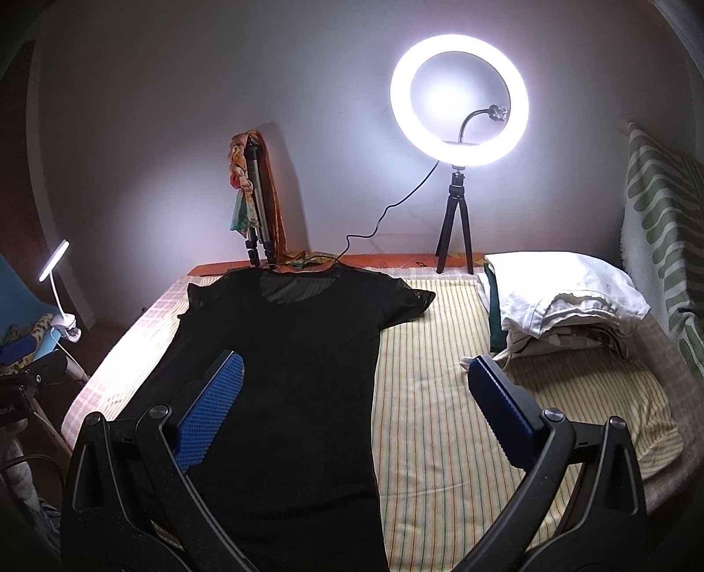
Along the camera's viewing axis, the spot at pixel (438, 449) is 9.2 inches out.
The Euclidean distance from the spot at pixel (442, 347) to the spot at pixel (282, 367) measures 8.8 inches.
The z-distance from the camera to the spot at pixel (519, 222) is 20.9 inches.
Seen from the camera, of the spot at pixel (442, 347) and the spot at pixel (327, 242) the further one is the spot at pixel (327, 242).
In this image, the depth of the spot at pixel (282, 367) is roughly 13.9 inches.
